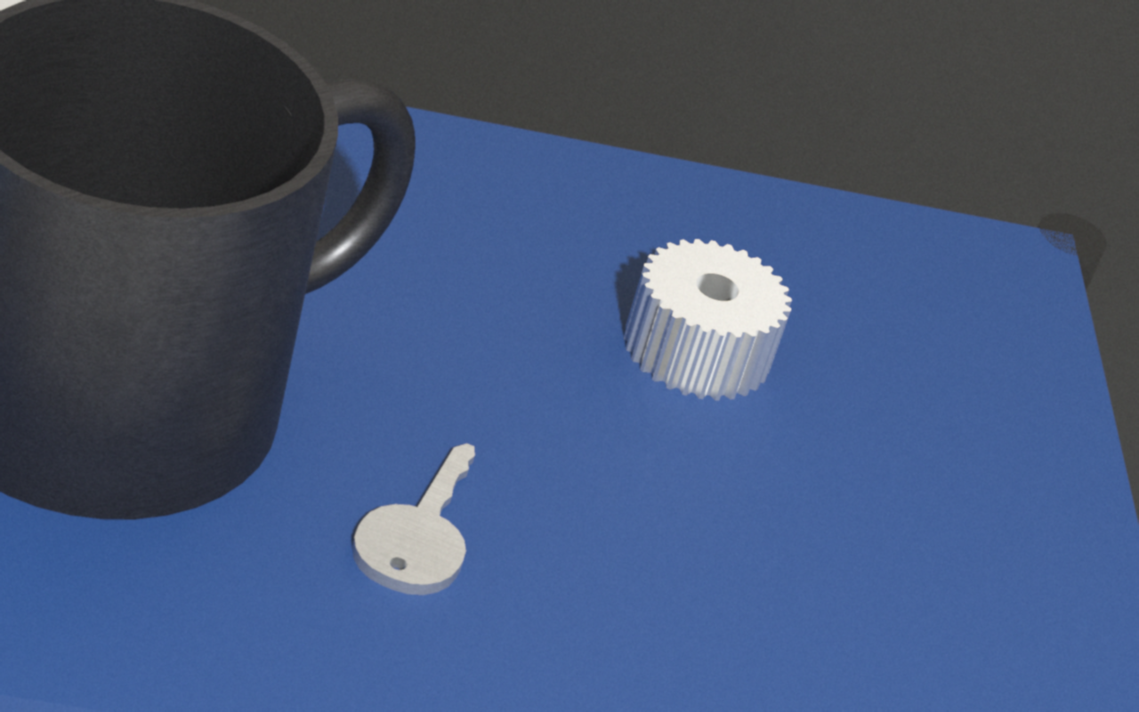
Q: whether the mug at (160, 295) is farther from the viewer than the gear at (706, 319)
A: No.
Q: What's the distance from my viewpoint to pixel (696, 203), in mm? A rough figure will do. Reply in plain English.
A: Seen from the camera, pixel (696, 203) lies at a depth of 735 mm.
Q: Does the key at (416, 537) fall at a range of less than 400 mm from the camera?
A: No.
